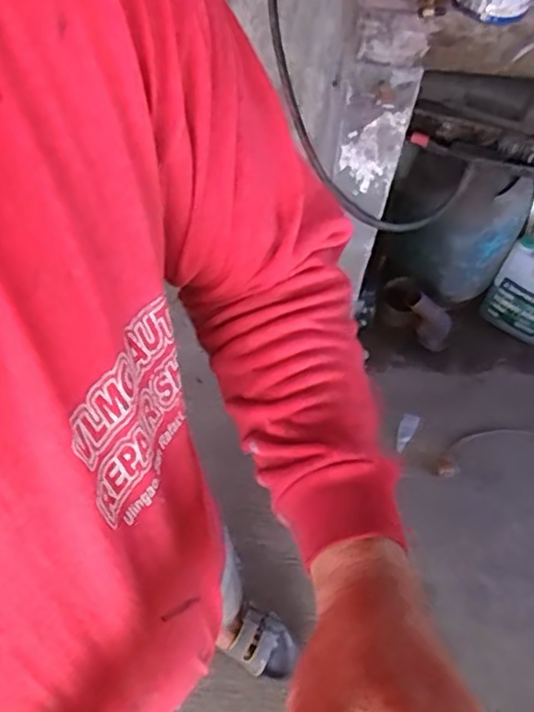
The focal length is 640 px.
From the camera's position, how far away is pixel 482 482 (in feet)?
4.793

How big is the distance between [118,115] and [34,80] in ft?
0.109

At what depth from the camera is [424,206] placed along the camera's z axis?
1488 mm

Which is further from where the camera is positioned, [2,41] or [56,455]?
[56,455]

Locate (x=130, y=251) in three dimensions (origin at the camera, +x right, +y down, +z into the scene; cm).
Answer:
(-5.4, -4.1, 25.4)

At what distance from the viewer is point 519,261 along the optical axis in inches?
60.39

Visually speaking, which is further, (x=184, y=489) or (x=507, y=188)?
(x=507, y=188)

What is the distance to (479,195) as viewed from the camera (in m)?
1.470

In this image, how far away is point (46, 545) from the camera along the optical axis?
25.3 centimetres

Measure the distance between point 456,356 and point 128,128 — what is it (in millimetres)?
1669

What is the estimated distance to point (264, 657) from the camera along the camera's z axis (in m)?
1.243

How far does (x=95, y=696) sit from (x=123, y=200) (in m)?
0.232

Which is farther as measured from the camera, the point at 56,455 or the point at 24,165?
the point at 56,455

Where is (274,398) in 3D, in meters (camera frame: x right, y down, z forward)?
(0.004, 0.023, 0.345)

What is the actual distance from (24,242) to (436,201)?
1.368m

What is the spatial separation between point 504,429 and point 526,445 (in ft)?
0.210

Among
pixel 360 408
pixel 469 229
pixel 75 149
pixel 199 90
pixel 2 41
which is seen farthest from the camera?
pixel 469 229

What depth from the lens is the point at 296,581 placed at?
4.263 feet

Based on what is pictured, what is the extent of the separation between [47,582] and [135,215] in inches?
5.98

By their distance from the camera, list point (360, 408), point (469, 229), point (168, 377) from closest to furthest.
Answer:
point (168, 377)
point (360, 408)
point (469, 229)

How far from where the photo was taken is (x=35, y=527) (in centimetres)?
24.6

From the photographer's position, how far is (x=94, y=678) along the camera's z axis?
0.302 metres

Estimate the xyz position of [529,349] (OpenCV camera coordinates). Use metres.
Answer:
(0.685, -0.016, 1.658)
